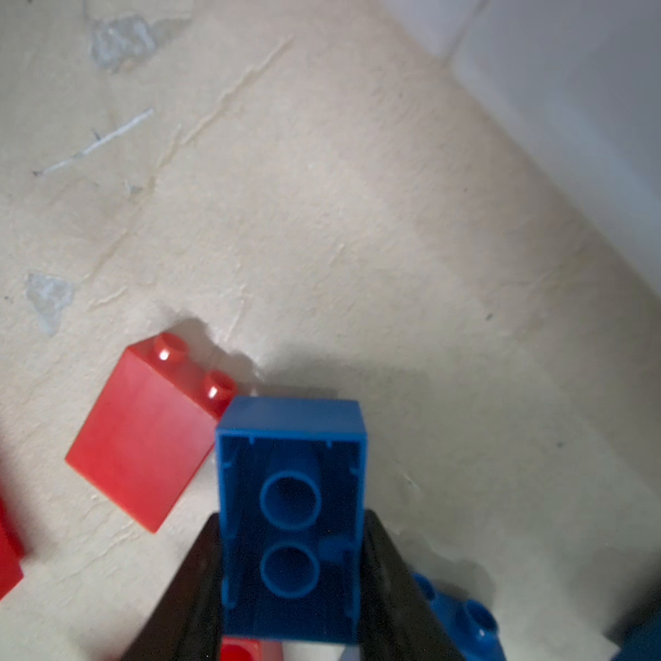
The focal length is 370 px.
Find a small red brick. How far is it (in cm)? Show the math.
Position in the image: (146, 435)
Edges: (105, 494), (194, 361)
Span in the image = √((194 - 105)² + (494 - 361)²) = 160 px
Physical span ≈ 4.3 cm
Depth = focal length × physical span / span in the image = 370 × 4.3 / 160 = 9.9 cm
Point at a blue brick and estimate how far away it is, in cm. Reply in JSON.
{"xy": [291, 458], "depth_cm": 8.4}
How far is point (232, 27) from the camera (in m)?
0.093
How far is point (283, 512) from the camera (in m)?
0.085
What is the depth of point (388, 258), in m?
0.095
